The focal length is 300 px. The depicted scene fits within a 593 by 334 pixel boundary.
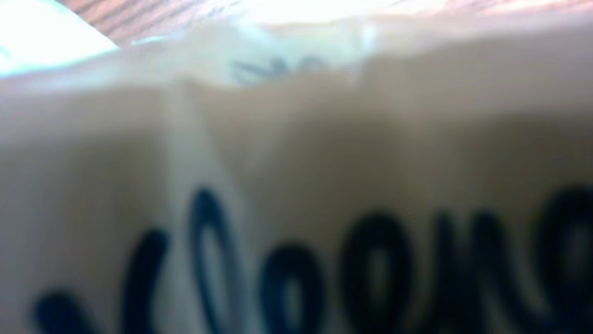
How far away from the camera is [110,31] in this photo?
0.147 metres

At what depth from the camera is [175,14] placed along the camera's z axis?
0.148 metres
